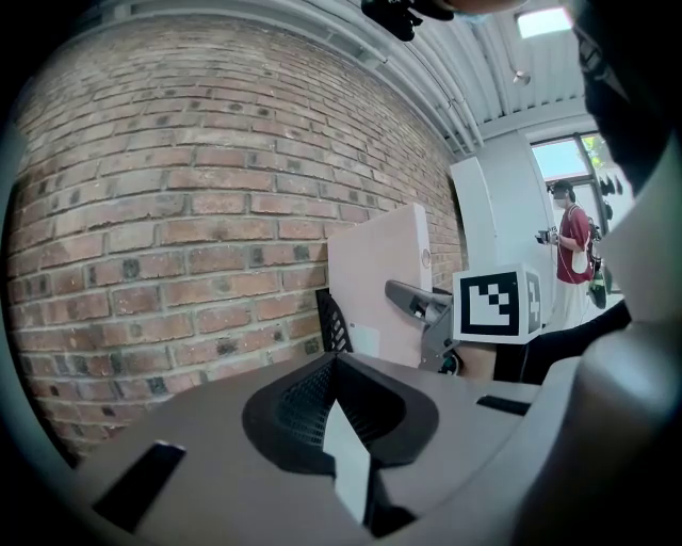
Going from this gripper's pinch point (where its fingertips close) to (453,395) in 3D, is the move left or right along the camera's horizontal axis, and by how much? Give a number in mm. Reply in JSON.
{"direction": "right", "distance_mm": 42}

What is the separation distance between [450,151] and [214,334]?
2991mm

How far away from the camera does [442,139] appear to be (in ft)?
5.217

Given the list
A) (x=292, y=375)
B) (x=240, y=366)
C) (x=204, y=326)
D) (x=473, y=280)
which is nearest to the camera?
(x=292, y=375)

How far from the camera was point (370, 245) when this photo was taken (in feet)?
0.949

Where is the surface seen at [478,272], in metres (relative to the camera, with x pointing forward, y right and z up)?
(0.116, 0.123, 0.000)

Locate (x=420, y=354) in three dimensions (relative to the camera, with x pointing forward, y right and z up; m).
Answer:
(0.202, 0.116, -0.118)

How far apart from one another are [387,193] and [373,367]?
67.0 cm

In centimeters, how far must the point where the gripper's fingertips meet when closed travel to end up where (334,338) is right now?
27.0

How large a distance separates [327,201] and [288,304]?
0.979 feet

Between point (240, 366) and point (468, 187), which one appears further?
point (468, 187)

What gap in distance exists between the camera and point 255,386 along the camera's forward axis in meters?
0.062

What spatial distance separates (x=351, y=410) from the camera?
0.271ft

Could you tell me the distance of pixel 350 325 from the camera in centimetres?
33.9

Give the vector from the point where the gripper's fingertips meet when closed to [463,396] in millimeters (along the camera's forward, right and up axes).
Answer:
(-61, 45, 0)

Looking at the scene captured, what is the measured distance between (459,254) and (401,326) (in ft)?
4.630

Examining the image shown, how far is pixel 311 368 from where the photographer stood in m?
0.083

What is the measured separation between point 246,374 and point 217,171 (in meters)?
0.401

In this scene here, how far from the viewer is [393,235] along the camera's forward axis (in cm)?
24.9

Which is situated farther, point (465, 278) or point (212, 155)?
point (212, 155)

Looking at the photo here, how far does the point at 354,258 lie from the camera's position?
0.325 m

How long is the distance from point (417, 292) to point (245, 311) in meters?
0.316

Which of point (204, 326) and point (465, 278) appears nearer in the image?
point (465, 278)

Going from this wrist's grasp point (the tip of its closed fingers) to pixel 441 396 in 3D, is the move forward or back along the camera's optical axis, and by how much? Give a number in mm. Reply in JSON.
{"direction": "back", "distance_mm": 57}

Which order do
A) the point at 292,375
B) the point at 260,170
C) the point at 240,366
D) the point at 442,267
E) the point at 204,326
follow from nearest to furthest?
the point at 292,375 → the point at 204,326 → the point at 240,366 → the point at 260,170 → the point at 442,267

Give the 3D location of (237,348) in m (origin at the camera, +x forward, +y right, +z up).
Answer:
(0.283, -0.212, -0.157)

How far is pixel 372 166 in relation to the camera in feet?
1.858
